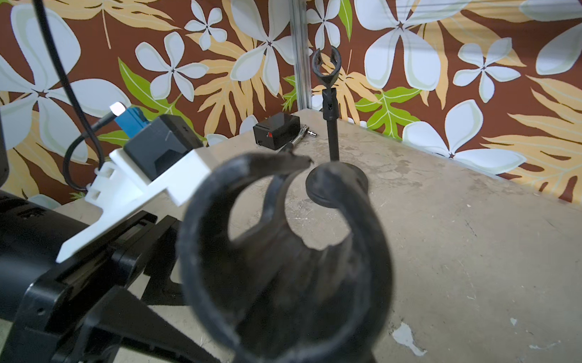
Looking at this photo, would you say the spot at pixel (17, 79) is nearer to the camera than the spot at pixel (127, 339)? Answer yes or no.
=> No.
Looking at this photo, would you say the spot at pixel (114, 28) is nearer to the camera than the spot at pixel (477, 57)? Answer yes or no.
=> No.
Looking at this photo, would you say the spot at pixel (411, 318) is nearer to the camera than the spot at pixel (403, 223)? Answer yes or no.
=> Yes.
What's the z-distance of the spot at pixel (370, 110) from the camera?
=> 62.1 cm.
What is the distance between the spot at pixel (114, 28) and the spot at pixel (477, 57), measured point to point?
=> 68.0 cm.
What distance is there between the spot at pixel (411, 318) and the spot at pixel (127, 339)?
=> 25.5 cm.
